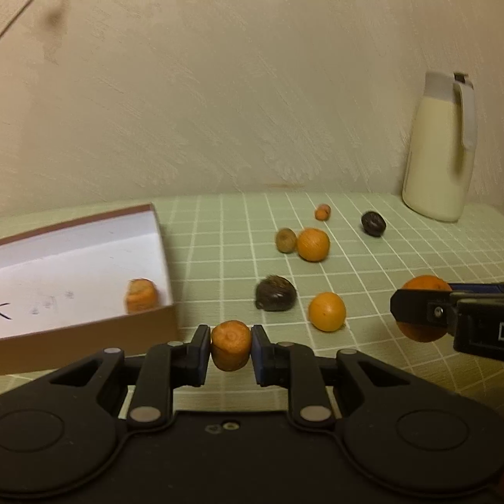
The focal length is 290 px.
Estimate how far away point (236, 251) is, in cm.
35.2
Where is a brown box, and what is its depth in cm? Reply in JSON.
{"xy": [56, 337], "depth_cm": 18.5}
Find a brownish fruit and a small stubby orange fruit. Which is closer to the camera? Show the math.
Brownish fruit: pixel (285, 239), depth: about 33.3 cm
Small stubby orange fruit: pixel (230, 345), depth: about 13.7 cm
Depths: 13.7 < 33.3
Answer: small stubby orange fruit
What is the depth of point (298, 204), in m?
0.47
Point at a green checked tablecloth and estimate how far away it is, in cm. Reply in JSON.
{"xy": [432, 252], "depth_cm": 33.8}
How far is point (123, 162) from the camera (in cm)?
48.7
